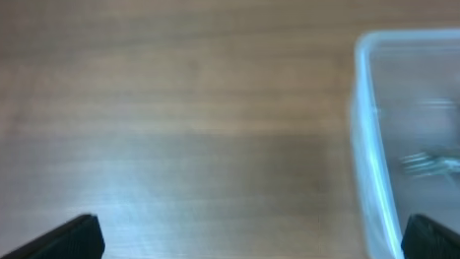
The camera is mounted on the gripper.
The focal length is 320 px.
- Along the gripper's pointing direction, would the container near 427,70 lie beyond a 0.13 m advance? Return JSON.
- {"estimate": true}
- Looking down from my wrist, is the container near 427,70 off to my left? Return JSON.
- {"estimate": false}
